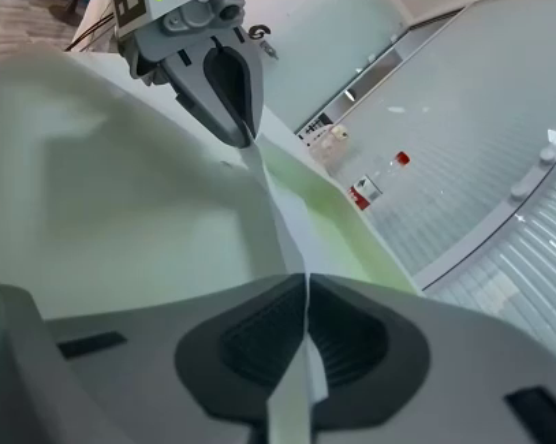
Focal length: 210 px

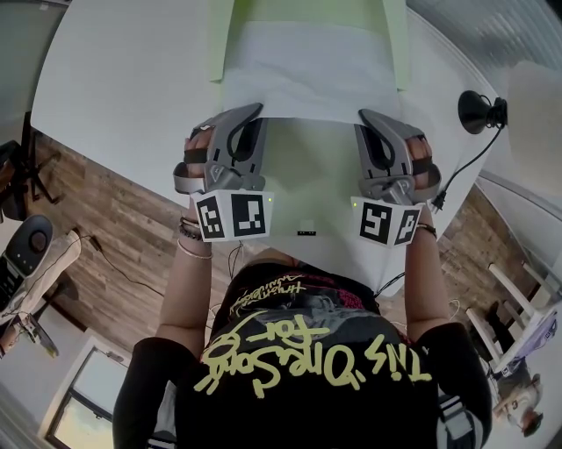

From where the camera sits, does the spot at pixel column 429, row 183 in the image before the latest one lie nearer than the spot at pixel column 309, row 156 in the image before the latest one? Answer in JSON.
{"estimate": true}
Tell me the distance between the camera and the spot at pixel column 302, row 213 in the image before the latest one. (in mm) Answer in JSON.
{"estimate_mm": 330}
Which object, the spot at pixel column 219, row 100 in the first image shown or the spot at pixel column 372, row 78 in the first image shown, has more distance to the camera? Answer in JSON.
{"estimate": "spot at pixel column 372, row 78 in the first image shown"}
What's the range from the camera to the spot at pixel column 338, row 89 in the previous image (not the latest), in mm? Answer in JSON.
{"estimate_mm": 1657}
